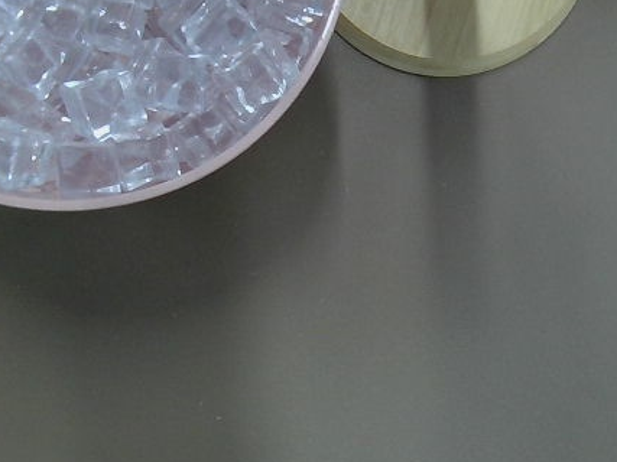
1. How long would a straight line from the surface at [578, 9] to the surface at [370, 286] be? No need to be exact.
Approx. 18 cm
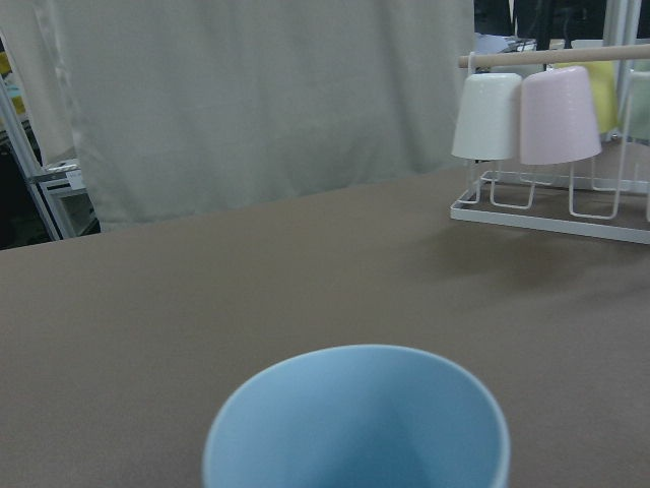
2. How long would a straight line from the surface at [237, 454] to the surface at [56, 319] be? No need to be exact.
Approx. 46 cm
